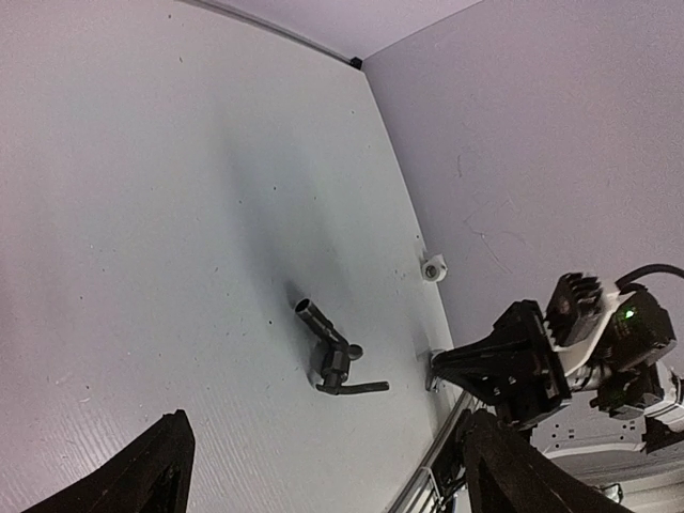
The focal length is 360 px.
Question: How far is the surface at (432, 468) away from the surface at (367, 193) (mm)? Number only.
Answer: 457

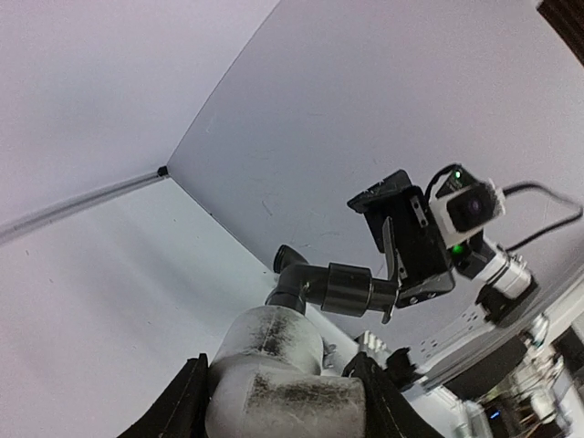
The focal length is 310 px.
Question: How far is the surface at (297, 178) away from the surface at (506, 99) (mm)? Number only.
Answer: 546

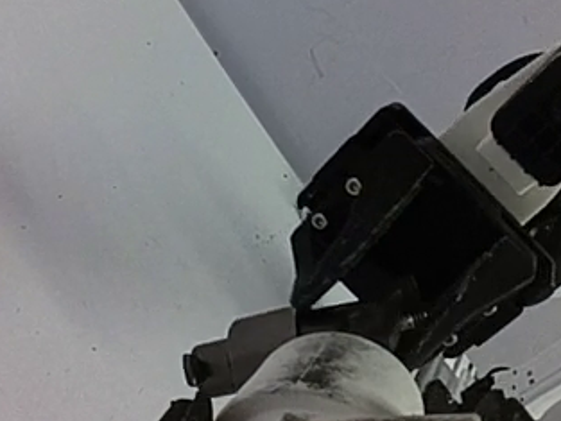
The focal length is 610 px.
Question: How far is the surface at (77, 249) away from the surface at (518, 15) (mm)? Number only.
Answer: 578

